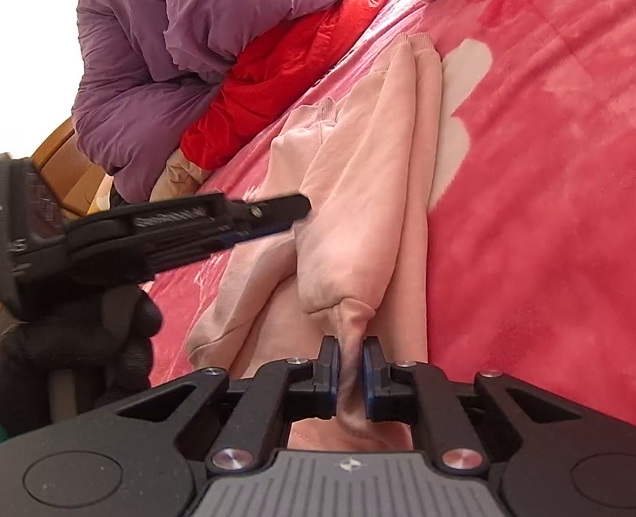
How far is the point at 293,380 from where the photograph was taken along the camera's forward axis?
9.7 centimetres

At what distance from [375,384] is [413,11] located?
55.1 cm

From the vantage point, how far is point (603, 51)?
14.0 cm

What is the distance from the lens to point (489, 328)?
0.420 feet

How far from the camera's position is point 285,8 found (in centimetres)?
60.4

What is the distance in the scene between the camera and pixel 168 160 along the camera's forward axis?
84.2cm

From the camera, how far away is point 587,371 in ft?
0.295

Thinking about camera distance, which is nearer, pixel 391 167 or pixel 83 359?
pixel 83 359

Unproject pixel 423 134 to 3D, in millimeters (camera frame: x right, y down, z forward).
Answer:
(60, -72, 213)

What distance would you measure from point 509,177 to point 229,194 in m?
0.462

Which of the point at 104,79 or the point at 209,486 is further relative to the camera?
the point at 104,79

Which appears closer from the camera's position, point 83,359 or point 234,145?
point 83,359

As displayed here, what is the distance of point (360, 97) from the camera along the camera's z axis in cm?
29.9

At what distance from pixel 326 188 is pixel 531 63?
0.151 meters

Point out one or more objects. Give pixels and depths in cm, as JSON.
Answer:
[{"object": "pink garment", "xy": [363, 192], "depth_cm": 20.2}]

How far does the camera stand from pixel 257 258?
10.98 inches

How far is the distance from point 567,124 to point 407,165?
0.085m

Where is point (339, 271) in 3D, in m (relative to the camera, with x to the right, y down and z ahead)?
(0.009, 0.006, 0.164)
